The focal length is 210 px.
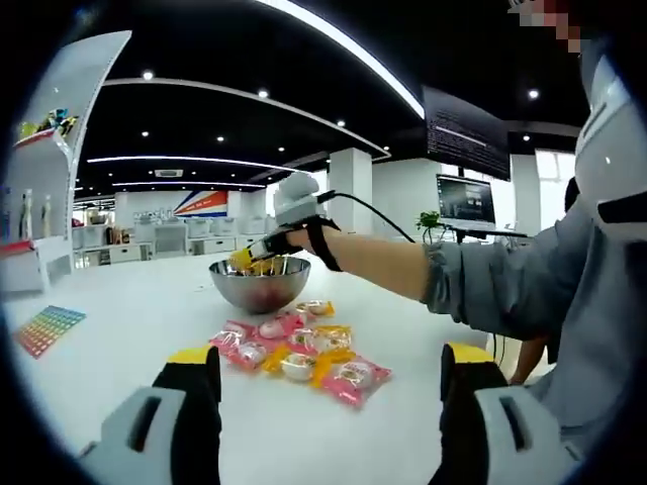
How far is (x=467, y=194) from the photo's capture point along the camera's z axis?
86.2cm

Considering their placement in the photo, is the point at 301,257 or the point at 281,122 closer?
the point at 301,257

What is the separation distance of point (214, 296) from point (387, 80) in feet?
8.44

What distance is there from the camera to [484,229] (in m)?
0.63

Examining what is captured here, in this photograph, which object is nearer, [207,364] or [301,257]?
[207,364]

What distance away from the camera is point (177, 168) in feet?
15.29

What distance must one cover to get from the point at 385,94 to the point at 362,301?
10.863 feet

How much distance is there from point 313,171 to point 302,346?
19.012 ft

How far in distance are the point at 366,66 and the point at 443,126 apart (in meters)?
1.62

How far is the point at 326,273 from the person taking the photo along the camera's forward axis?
0.70 metres

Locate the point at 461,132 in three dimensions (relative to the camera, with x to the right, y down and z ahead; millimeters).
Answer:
(590, -514, 731)

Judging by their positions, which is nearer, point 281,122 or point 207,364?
point 207,364

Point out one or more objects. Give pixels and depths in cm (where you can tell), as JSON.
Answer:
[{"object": "steel bowl", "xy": [260, 283], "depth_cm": 30.8}, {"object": "white table", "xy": [120, 374]}, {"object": "multicoloured card", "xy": [45, 328]}]

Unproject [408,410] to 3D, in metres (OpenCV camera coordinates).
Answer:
(0.075, 0.157, 0.149)

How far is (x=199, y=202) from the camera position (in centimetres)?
584.9

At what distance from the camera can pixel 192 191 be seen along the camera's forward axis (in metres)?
5.81

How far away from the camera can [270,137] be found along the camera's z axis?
4049 mm

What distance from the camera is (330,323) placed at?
34.9 cm
